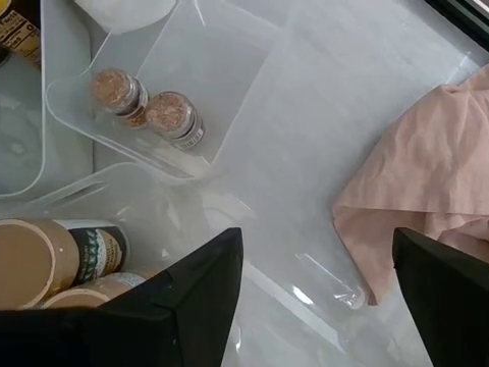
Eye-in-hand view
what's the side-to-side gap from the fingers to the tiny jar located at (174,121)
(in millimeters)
104 millimeters to the left

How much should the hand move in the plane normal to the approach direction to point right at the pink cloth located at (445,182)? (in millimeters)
118 millimeters to the right; 40 millimeters down

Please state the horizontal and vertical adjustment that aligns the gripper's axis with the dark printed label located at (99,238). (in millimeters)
156 millimeters to the left; 70 millimeters down

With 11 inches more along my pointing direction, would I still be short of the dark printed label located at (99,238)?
no

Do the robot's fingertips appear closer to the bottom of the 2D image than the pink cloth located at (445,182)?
yes

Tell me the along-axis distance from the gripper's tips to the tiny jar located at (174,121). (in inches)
about 6.7 inches

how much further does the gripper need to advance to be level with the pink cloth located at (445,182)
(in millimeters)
about 163 millimeters

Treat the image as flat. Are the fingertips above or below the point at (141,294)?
above

